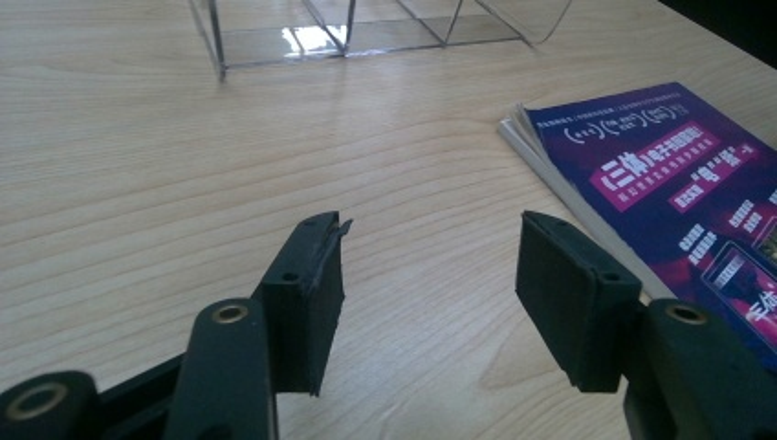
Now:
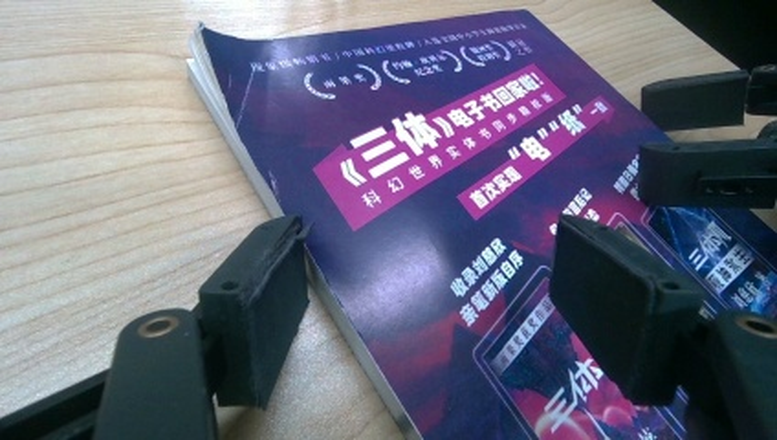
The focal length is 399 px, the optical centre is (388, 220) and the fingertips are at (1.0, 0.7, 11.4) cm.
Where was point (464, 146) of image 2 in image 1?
[662, 172]
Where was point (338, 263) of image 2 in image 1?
[618, 228]
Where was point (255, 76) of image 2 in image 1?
[542, 130]
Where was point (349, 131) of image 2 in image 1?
[598, 161]
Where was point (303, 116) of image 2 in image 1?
[573, 152]
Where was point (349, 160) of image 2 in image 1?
[604, 177]
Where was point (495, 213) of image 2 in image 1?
[693, 211]
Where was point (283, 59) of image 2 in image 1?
[549, 120]
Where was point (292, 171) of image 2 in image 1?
[580, 181]
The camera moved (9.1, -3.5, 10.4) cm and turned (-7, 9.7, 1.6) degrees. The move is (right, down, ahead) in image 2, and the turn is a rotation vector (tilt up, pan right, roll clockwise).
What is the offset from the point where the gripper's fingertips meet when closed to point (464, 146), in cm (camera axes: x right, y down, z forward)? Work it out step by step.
Match in image 1: (662, 172)
Lens distortion: small
Corrected for the turn = (662, 172) rotated by (7, -9.7, -1.6) degrees = (575, 122)
Parallax in x = 575 - 464 = 111 px
Pixels from centre = 575 - 388 = 187 px
Depth = (focal length * move right - pixels from centre * move ahead) / parallax = (399 * 9.1 - 187 * 10.4) / 111 = (3630.9 - 1944.8) / 111 = 1686.1 / 111 = 15.2 cm
Right of the camera = (x - centre x) * depth / focal length = (464 - 388) * 15.2 / 399 = 2.9 cm
Down from the camera = (y - centre y) * depth / focal length = (146 - 220) * 15.2 / 399 = -2.8 cm
Offset = (right, down, depth) - fingertips = (2.9, -2.8, 15.2) - (1.0, 0.7, 11.4) = (1.9, -3.5, 3.8) cm
If I closed now, would that point be between the fingertips? no
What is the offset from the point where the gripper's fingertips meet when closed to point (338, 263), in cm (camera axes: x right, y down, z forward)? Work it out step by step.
Match in image 1: (618, 228)
Lens distortion: small
Corrected for the turn = (618, 228) rotated by (7, -9.7, -1.6) degrees = (536, 175)
Parallax in x = 536 - 338 = 198 px
Pixels from centre = 536 - 388 = 148 px
Depth = (focal length * move right - pixels from centre * move ahead) / parallax = (399 * 9.1 - 148 * 10.4) / 198 = (3630.9 - 1539.2) / 198 = 2091.7 / 198 = 10.6 cm
Right of the camera = (x - centre x) * depth / focal length = (338 - 388) * 10.6 / 399 = -1.3 cm
Down from the camera = (y - centre y) * depth / focal length = (263 - 220) * 10.6 / 399 = 1.1 cm
Offset = (right, down, depth) - fingertips = (-1.3, 1.1, 10.6) - (1.0, 0.7, 11.4) = (-2.3, 0.4, -0.8) cm
If I closed now, would that point be between the fingertips? maybe
